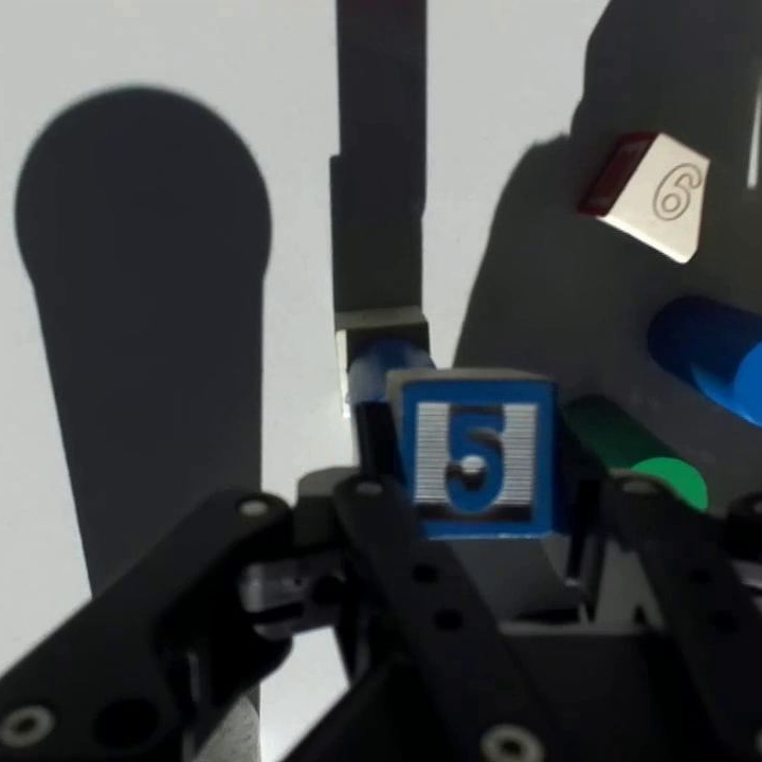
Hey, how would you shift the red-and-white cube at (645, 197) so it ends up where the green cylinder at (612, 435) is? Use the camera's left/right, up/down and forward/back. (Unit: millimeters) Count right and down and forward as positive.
(-4, 73, 15)
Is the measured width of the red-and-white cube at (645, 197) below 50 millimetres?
yes
